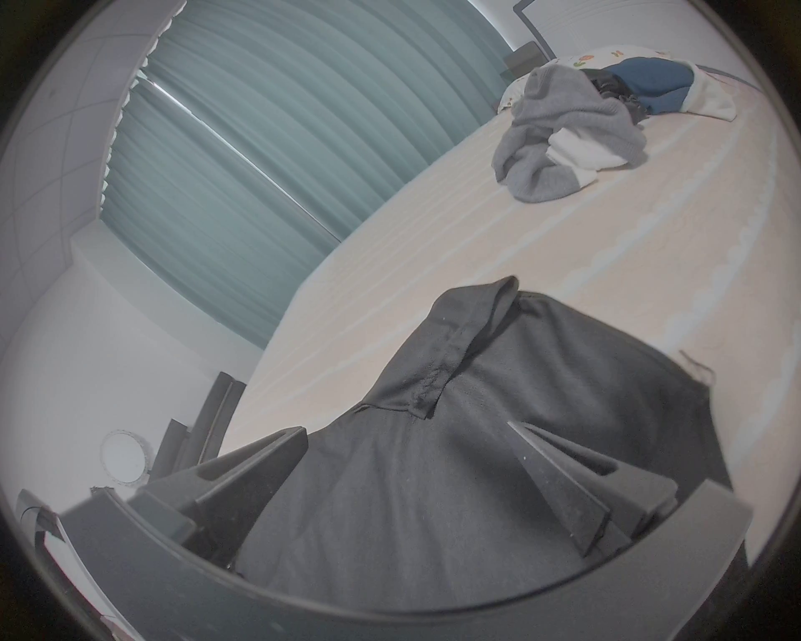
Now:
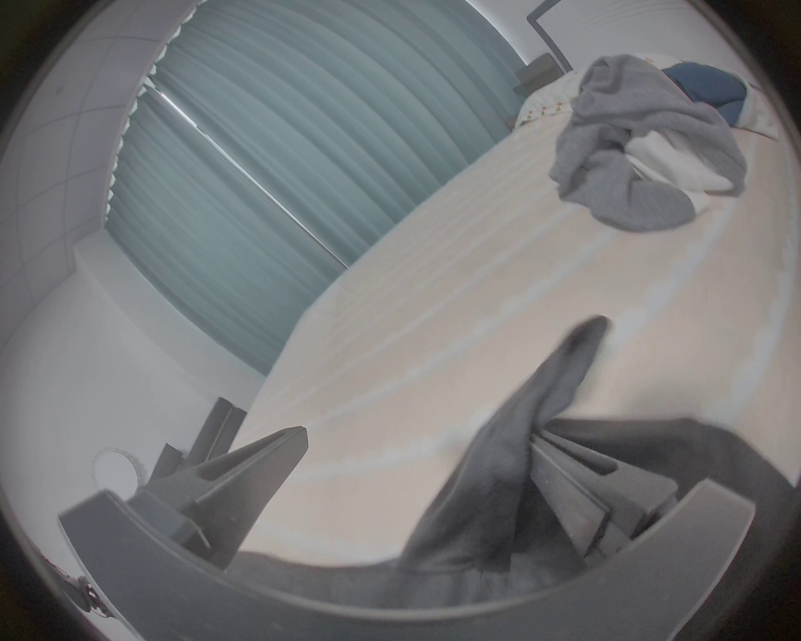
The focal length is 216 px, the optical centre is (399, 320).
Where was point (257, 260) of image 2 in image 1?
[254, 238]
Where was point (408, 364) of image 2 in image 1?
[383, 298]
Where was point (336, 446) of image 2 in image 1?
[334, 359]
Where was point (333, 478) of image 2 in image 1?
[331, 378]
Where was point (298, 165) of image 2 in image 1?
[293, 147]
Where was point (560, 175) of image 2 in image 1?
[495, 166]
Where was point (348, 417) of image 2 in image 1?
[343, 340]
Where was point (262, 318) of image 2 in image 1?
[260, 294]
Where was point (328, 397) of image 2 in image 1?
[327, 335]
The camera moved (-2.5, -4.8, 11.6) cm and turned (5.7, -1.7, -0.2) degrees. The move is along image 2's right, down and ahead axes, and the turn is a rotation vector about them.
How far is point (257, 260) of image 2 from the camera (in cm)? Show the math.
Match in image 1: (254, 238)
Lens distortion: too large to triangulate
Depth by eye ~ 138.4 cm
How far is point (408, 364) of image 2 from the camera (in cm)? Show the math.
Match in image 1: (383, 298)
Lens distortion: small
Without the rotation = (383, 298) rotated by (-5.7, 1.7, 0.2) degrees = (390, 320)
Disparity in y = 320 - 364 = -44 px
Pixels from centre = 320 - 320 = 0 px
Depth = (focal length * move down - pixels from centre * move ahead) / disparity = (216 * (-4.8) - 0 * 11.6) / (-44) = (-1036.8 - 0) / (-44) = -1036.8 / (-44) = 23.6 cm
